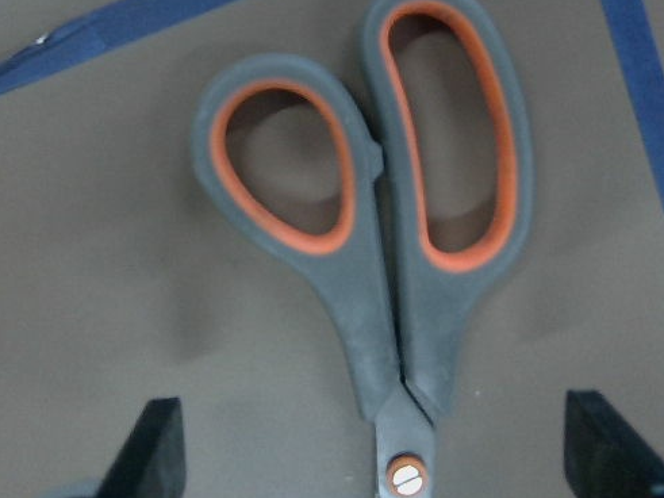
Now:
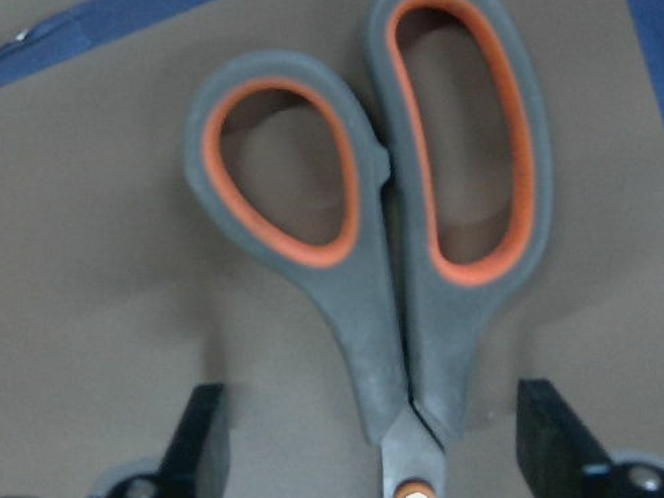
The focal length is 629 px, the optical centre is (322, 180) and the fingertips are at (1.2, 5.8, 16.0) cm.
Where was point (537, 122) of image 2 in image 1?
[519, 120]
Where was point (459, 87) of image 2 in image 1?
[447, 88]
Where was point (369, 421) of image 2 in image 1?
[364, 399]
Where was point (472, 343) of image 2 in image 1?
[460, 325]
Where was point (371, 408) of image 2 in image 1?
[365, 387]
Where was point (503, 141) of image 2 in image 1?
[488, 138]
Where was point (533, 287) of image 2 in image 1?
[516, 273]
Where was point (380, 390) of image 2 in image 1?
[374, 369]
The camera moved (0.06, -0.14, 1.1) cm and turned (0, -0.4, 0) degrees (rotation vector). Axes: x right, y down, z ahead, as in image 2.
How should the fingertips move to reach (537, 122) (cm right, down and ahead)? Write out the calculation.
Match in image 1: (519, 120)
Lens distortion: small
Without the rotation = (519, 120) rotated by (0, 0.4, 0) degrees = (524, 120)
Shift in x = 524 − 537 = -13 px
Pixels from centre = 524 − 322 = 202 px
Depth = (focal length × move right − pixels from centre × move ahead) / shift = (629 × 0.06 − 202 × 1.1) / (-13) = (37.74 − 222.2) / (-13) = -184.46 / (-13) = 14.2 cm
Right of the camera = (x − centre x) × depth / focal length = (537 − 322) × 14.2 / 629 = 4.9 cm
Down from the camera = (y − centre y) × depth / focal length = (122 − 180) × 14.2 / 629 = -1.3 cm
From the fingertips = (right, down, depth) − fingertips = (4.9, -1.3, 14.2) − (1.2, 5.8, 16.0) = (3.7, -7.1, -1.8) cm
Is that point where the fingertips would close? no
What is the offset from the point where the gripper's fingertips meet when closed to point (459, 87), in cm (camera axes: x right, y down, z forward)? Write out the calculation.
Match in image 1: (447, 88)
Lens distortion: small
Without the rotation = (447, 88) rotated by (0, 0.4, 0) degrees = (452, 88)
Shift in x = 452 − 459 = -7 px, too small to triangulate
Estimated depth ≈ 14.3 cm
Right of the camera = (x − centre x) × depth / focal length = (459 − 322) × 14.3 / 629 = 3.1 cm
Down from the camera = (y − centre y) × depth / focal length = (87 − 180) × 14.3 / 629 = -2.1 cm
From the fingertips = (right, down, depth) − fingertips = (3.1, -2.1, 14.3) − (1.2, 5.8, 16.0) = (1.9, -7.9, -1.7) cm
Is that point where the fingertips would close? no
